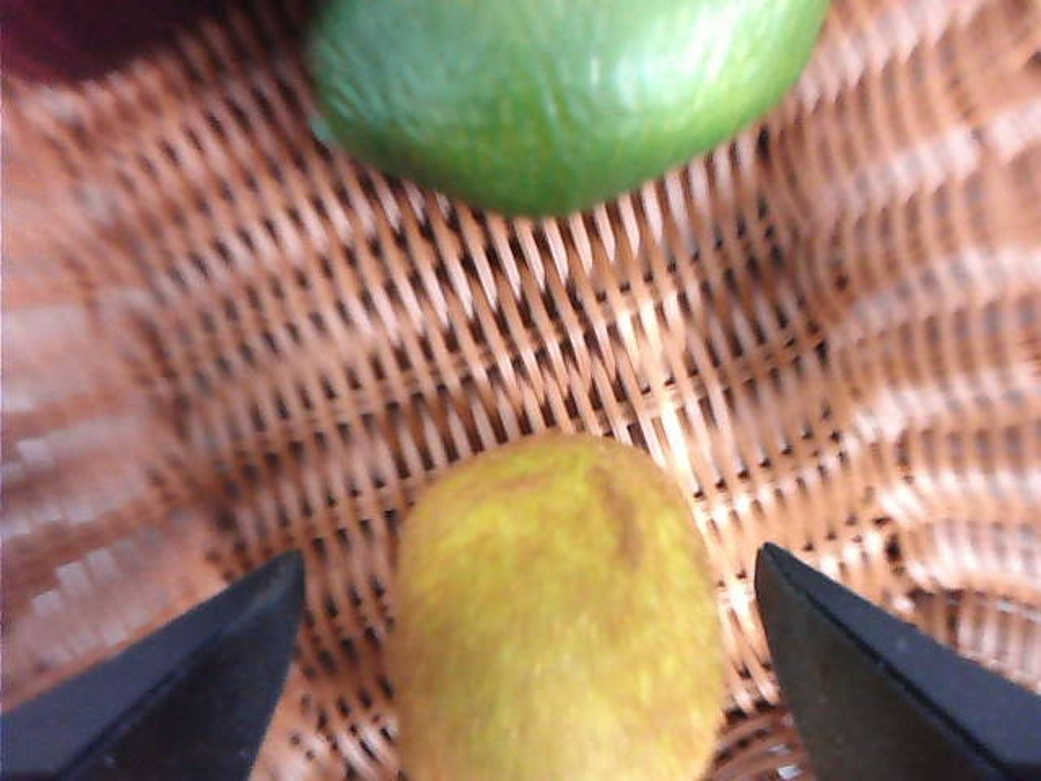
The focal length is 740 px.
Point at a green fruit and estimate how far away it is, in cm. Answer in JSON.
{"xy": [561, 90], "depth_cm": 10.2}
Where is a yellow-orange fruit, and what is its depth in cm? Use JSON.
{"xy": [553, 610], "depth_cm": 10.7}
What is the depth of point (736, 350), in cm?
15.3
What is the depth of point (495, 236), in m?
0.149
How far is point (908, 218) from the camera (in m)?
0.126
